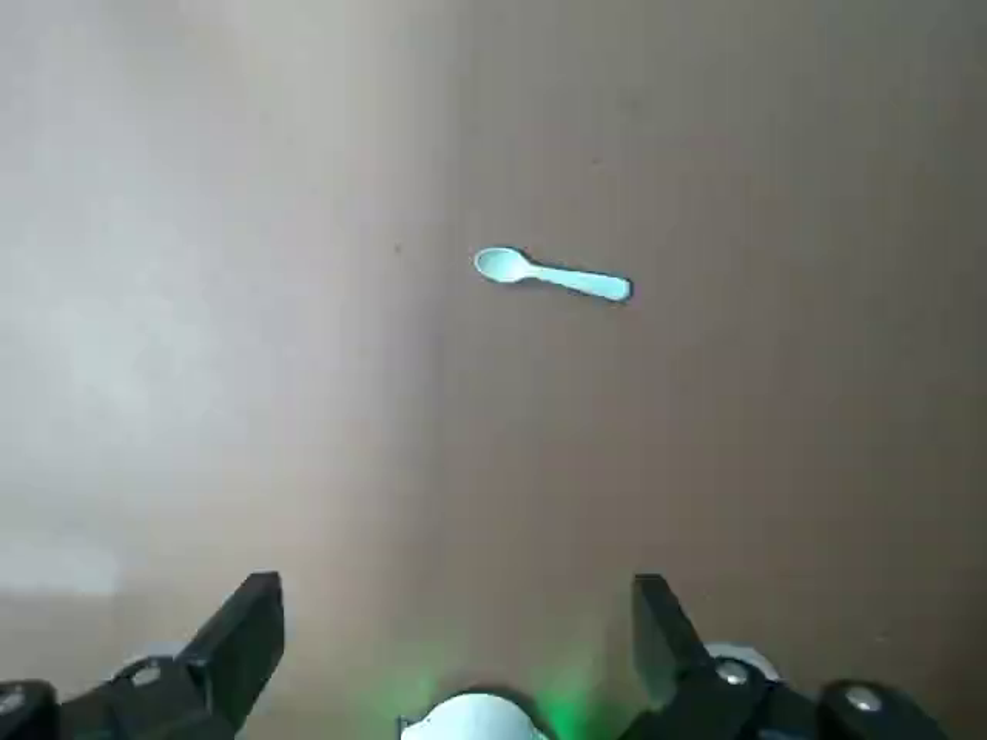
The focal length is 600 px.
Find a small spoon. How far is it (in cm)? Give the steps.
Position in the image: (552, 275)
Endpoints: (473, 260), (631, 286)
Apparent size = √((631 − 473)² + (286 − 260)²) = 160 px
True size ≈ 16.1 cm
Distance from the camera = focal length × true size / apparent size = 600 × 16.1 / 160 = 60.4 cm
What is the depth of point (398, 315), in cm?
61.2
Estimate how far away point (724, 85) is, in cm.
56.0
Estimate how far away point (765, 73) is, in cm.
55.7
